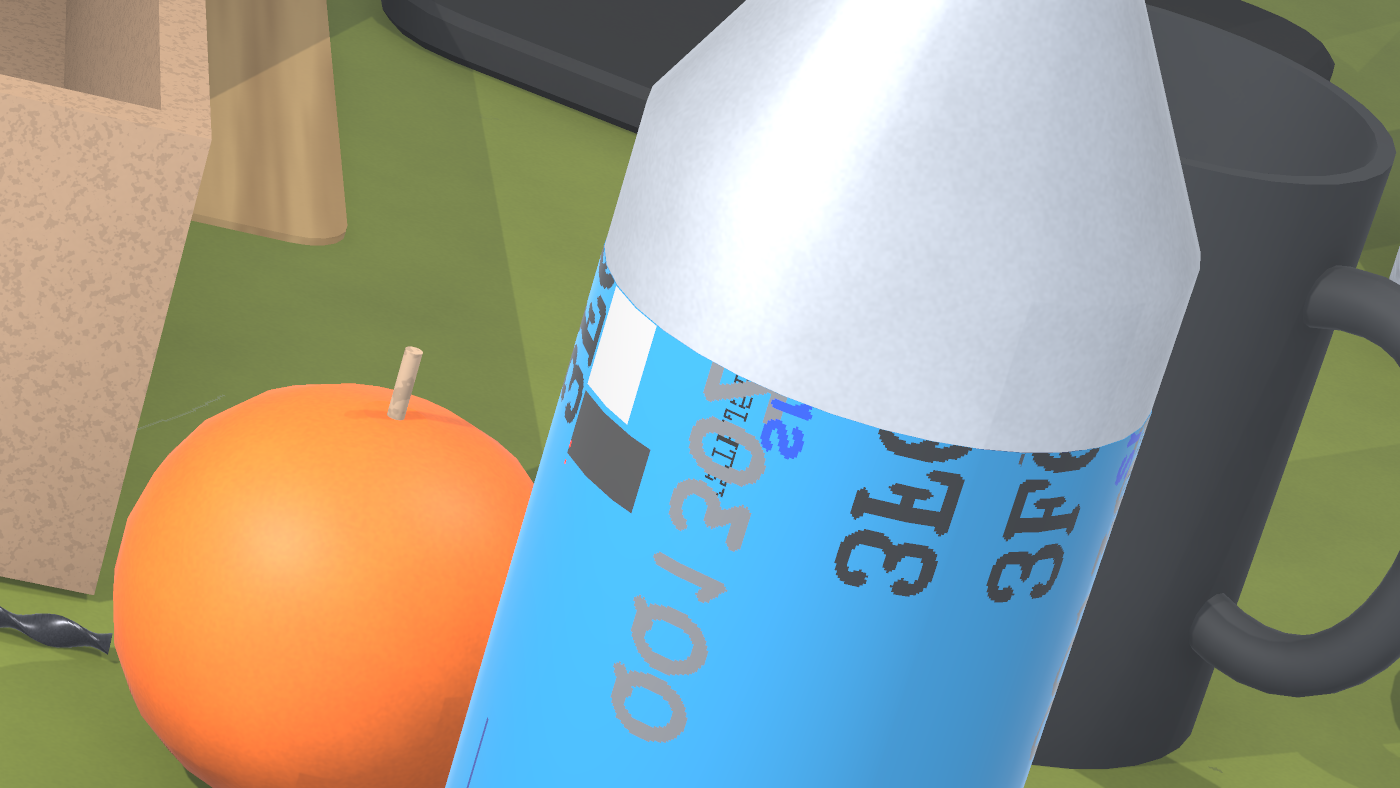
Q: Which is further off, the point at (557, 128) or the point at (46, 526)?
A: The point at (557, 128)
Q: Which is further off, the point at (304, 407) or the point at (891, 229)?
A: The point at (304, 407)
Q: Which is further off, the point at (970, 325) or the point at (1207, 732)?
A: The point at (1207, 732)
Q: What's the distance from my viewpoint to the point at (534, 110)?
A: 1008 mm
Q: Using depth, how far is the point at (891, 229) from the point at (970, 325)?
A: 14 mm
